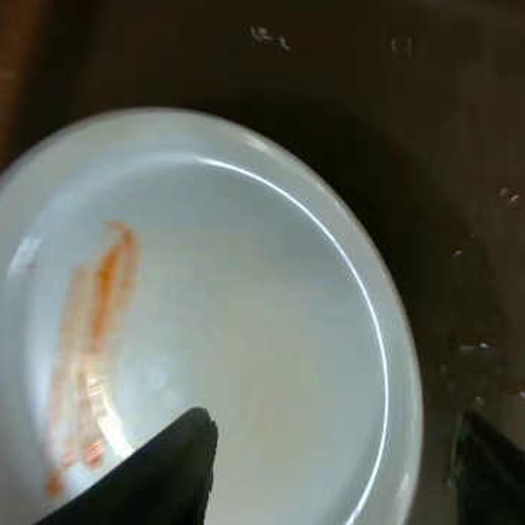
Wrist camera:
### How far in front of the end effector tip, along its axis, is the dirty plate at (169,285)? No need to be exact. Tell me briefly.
The dirty plate at (169,285): 9 cm.

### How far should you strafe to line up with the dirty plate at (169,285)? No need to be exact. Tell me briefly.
From here, 6 cm to the left.

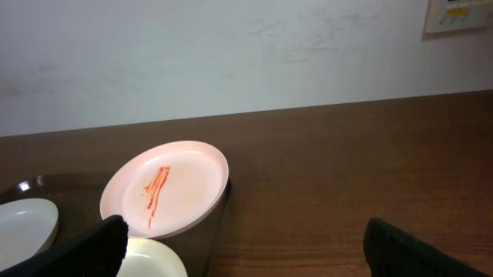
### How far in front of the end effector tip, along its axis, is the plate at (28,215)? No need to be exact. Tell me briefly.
The plate at (28,215): 22 cm.

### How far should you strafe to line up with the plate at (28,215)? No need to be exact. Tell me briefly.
From here, 33 cm to the left.

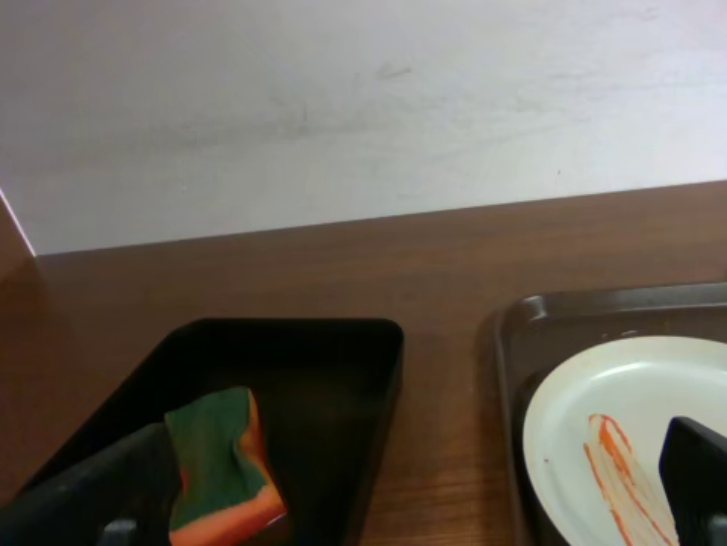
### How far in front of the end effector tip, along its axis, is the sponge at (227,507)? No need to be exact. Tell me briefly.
The sponge at (227,507): 10 cm.

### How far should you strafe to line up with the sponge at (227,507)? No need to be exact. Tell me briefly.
From here, 10 cm to the left.

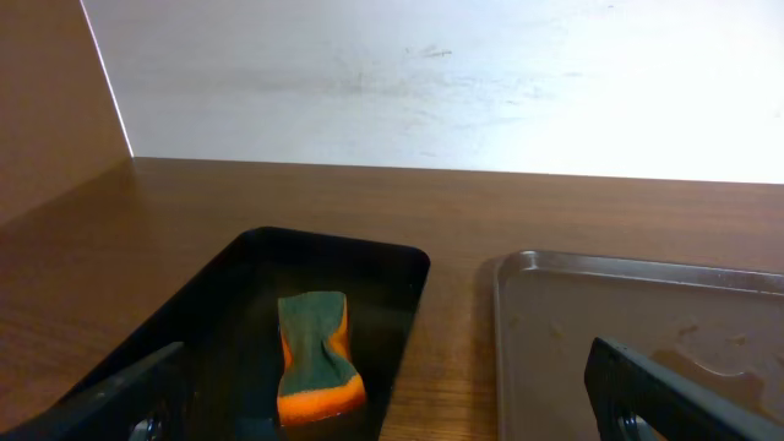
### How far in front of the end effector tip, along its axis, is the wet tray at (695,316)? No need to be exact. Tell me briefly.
The wet tray at (695,316): 20 cm.

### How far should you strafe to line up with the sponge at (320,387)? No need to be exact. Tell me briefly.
From here, 5 cm to the left.

